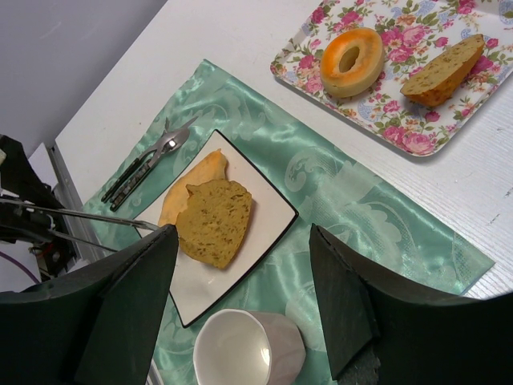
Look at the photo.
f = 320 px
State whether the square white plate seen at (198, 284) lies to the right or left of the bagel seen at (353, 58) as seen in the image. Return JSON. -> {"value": "left"}
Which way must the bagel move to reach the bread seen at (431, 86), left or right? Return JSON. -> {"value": "right"}
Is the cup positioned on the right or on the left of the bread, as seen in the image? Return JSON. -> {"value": "left"}
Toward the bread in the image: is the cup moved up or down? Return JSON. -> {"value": "up"}
